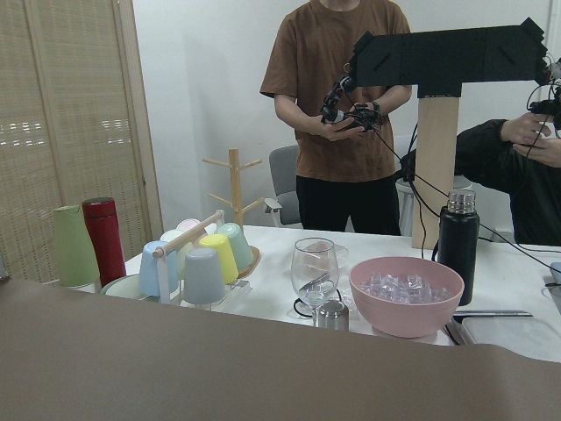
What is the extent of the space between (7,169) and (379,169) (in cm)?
123.6

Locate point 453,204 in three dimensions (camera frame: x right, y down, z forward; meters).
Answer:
(0.332, -0.016, 0.784)

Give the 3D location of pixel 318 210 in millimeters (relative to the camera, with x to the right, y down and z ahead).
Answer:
(145, -8, 1567)

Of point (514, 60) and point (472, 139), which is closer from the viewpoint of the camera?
point (514, 60)

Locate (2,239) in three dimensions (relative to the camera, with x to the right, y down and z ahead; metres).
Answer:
(-0.874, 0.082, 1.272)

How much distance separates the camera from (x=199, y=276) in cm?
69.5

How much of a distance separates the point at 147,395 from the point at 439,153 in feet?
2.82

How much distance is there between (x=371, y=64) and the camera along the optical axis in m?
1.02

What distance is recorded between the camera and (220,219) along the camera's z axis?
2.930 ft

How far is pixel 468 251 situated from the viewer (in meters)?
0.78

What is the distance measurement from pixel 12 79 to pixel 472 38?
53.18 inches

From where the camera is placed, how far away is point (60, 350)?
21.57 inches

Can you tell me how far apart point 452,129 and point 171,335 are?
2.662ft

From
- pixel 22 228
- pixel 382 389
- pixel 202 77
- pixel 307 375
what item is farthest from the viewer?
pixel 202 77

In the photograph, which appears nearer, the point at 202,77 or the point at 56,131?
the point at 56,131

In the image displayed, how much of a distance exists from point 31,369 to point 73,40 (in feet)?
4.64

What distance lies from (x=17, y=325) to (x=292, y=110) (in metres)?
1.05

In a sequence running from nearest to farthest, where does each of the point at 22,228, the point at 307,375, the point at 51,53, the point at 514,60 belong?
the point at 307,375 → the point at 514,60 → the point at 22,228 → the point at 51,53

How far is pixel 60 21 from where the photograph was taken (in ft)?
4.86

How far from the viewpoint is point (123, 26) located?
1761mm

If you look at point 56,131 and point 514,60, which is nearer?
point 514,60

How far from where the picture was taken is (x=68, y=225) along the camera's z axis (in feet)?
2.45

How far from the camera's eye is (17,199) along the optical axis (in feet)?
4.37
